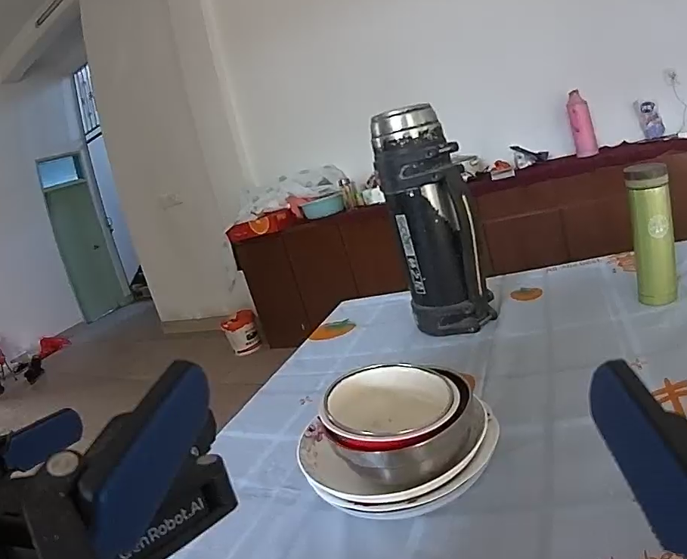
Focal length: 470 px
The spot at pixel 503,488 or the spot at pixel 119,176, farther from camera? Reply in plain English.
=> Between the spot at pixel 503,488 and the spot at pixel 119,176, the more distant from the lens is the spot at pixel 119,176.
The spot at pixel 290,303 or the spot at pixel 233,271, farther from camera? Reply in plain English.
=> Between the spot at pixel 290,303 and the spot at pixel 233,271, the more distant from the lens is the spot at pixel 233,271.
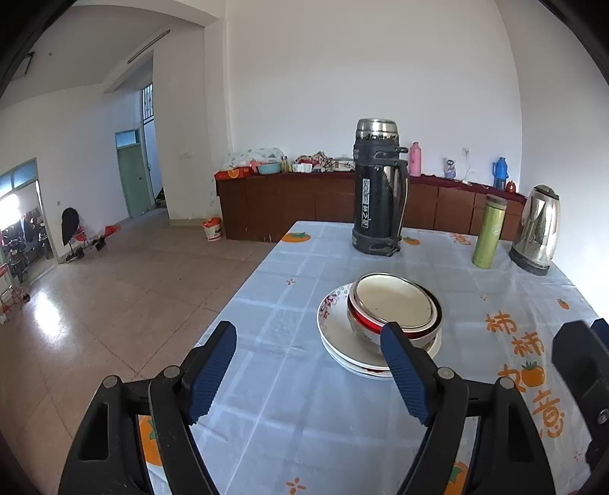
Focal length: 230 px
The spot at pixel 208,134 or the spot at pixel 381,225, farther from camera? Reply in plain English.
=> Between the spot at pixel 208,134 and the spot at pixel 381,225, the more distant from the lens is the spot at pixel 208,134.
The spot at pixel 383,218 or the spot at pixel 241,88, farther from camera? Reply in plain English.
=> Between the spot at pixel 383,218 and the spot at pixel 241,88, the more distant from the lens is the spot at pixel 241,88.
